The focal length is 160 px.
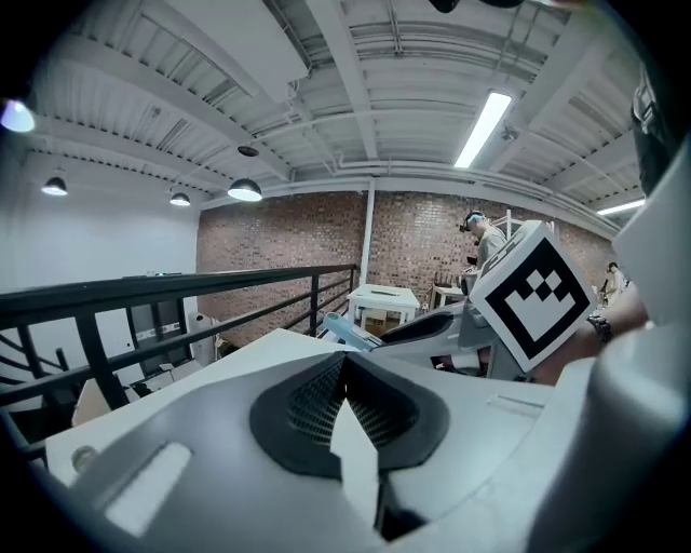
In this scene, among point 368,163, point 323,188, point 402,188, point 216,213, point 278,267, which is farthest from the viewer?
point 216,213

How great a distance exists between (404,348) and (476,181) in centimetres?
351.7

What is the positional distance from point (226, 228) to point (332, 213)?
10.948 ft

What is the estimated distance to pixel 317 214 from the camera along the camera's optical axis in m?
3.20

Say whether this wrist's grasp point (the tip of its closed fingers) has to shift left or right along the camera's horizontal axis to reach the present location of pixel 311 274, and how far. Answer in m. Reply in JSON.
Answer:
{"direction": "left", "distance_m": 0.305}

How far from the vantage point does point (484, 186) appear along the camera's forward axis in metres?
2.20

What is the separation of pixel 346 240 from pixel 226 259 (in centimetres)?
361.1

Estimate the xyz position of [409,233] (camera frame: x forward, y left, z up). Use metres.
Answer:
(2.713, -1.112, 0.744)

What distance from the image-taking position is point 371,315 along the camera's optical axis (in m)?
2.62

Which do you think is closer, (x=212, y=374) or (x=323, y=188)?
(x=212, y=374)

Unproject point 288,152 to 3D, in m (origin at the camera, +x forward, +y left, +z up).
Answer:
(2.603, 1.096, 2.364)

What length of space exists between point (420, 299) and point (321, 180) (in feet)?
9.56

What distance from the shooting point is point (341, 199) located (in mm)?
3034

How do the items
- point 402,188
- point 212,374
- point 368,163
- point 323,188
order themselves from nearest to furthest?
point 212,374 < point 368,163 < point 402,188 < point 323,188

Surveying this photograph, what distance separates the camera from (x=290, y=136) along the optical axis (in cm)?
213.7

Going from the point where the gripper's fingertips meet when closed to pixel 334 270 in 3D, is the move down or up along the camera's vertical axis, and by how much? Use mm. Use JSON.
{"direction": "up", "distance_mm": 121}

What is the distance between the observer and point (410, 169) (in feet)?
7.30

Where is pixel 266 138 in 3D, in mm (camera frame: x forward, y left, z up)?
(2147, 1368, 2356)

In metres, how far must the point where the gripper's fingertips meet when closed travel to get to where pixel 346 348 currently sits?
0.51

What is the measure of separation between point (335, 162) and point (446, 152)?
6.251 feet

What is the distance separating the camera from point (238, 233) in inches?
153.34

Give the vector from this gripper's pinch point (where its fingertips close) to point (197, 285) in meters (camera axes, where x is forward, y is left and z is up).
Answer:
(0.353, 0.537, 0.020)

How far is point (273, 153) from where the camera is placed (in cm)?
257.3

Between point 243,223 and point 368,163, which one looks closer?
point 368,163

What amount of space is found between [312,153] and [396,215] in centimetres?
198.4

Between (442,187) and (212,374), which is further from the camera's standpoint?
(442,187)

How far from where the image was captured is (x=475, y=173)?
187.8 cm
